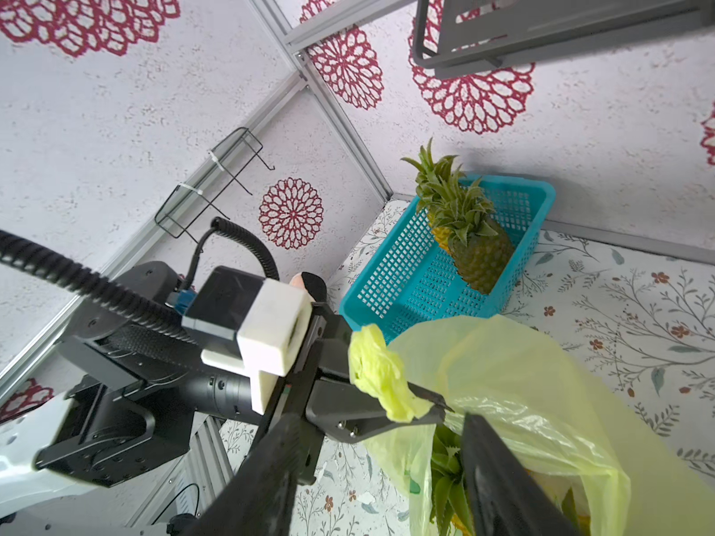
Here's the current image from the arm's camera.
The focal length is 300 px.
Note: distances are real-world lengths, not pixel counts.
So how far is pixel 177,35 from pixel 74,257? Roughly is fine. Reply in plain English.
Taking depth into account, pixel 177,35 and pixel 74,257 are 41 cm apart.
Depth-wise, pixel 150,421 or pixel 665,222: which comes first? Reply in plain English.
Checking pixel 150,421 against pixel 665,222, the one with less depth is pixel 150,421.
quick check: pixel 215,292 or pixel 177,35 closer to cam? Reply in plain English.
Between pixel 177,35 and pixel 215,292, the nearer to the camera turns out to be pixel 215,292.
